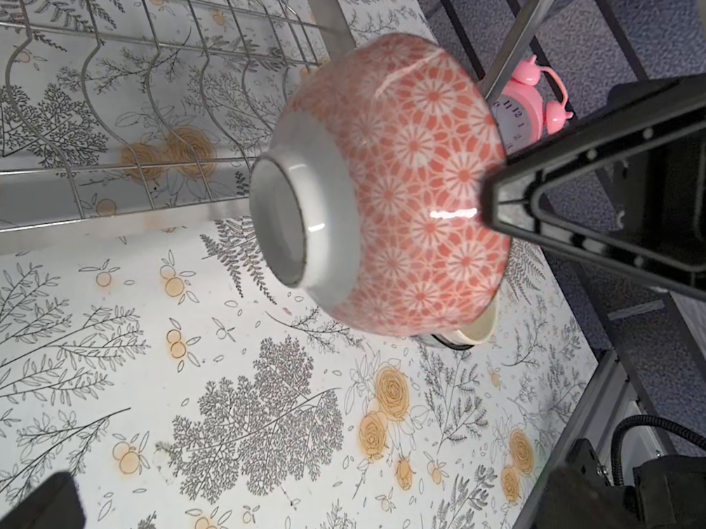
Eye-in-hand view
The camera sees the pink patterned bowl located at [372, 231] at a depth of 147 millimeters.
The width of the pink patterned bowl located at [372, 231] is 84 millimeters.
